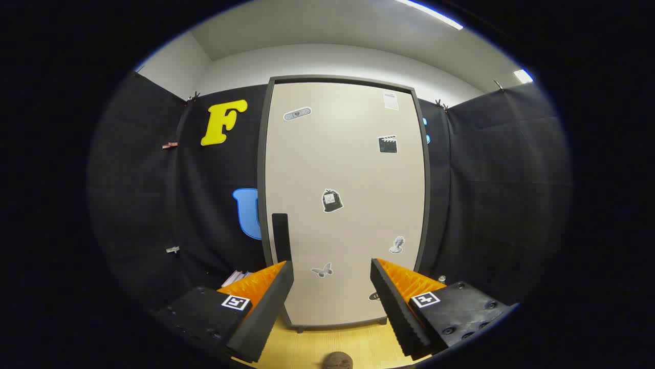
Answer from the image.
What's the distance from my viewpoint to the black vertical handle @ x=281, y=237? No need to be exact.
Answer:
The range from the camera to the black vertical handle @ x=281, y=237 is 322 millimeters.
What depth does the camera see the tall beige shoe cabinet @ x=343, y=205 at? No need to be exact.
Answer:
The depth of the tall beige shoe cabinet @ x=343, y=205 is 328 millimeters.
In terms of distance from the camera, by what margin does pixel x=200, y=214 exceed pixel x=288, y=128? No need to be exact.
Answer:
Depth-wise, pixel x=200, y=214 exceeds pixel x=288, y=128 by 384 millimeters.
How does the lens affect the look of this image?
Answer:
It gives a round, fisheye-distorted view with black corners.
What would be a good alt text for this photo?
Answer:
A fisheye view of a gripper facing a pale, dark-framed door decorated with stickers, with black curtains on both sides.
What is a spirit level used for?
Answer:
It is used to check whether a surface is perfectly horizontal or vertical.
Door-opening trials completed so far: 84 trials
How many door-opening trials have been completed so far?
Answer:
84 trials
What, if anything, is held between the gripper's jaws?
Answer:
Nothing, the jaws are empty
How far into the scene is pixel x=426, y=87, counting from the camera? No need to be exact.
Answer:
The range from the camera to pixel x=426, y=87 is 894 millimeters.
